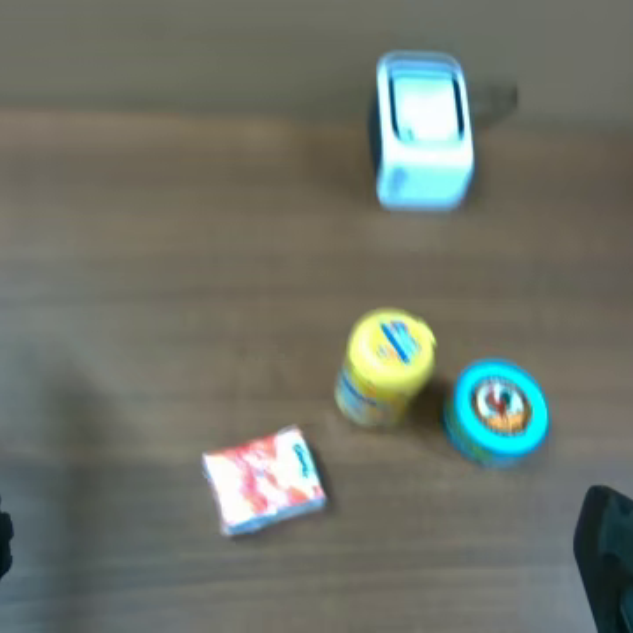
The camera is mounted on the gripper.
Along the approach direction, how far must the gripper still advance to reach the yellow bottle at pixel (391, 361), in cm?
25.2 centimetres
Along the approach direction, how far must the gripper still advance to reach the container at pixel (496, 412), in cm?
28.2 centimetres
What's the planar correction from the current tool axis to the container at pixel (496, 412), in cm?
right by 15.3 centimetres; down by 18.0 centimetres
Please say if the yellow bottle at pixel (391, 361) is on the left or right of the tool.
right
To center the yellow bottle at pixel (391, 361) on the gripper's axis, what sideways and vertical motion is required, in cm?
right by 6.4 centimetres; down by 11.8 centimetres
